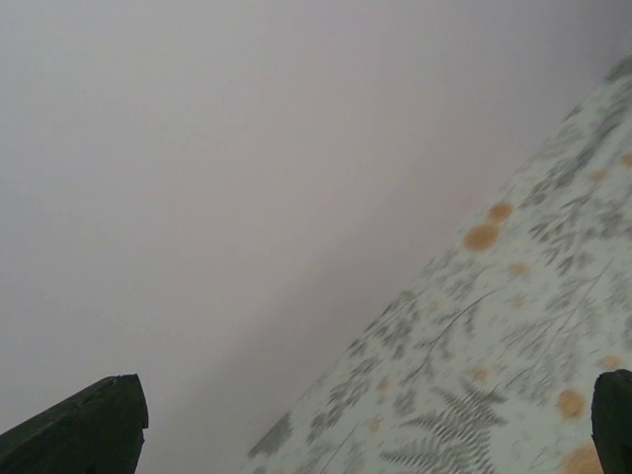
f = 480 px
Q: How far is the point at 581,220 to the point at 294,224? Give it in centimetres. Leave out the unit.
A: 28.5
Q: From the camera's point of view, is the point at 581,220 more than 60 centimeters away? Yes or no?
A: no
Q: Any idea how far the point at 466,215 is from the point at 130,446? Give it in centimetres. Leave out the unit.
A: 50.3
